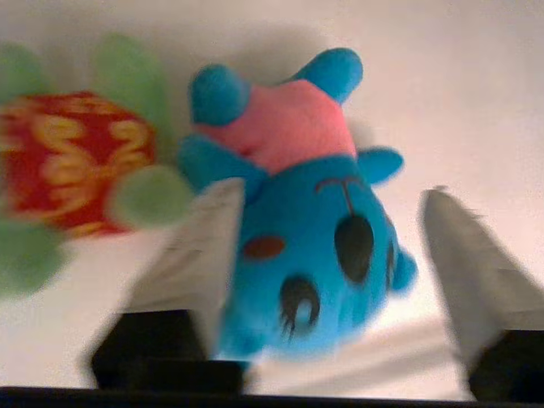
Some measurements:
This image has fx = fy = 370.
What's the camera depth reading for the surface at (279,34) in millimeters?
About 322 millimetres

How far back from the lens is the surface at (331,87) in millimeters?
About 251 millimetres

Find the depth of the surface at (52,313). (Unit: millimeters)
About 242 millimetres

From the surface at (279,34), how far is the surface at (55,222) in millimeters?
About 233 millimetres

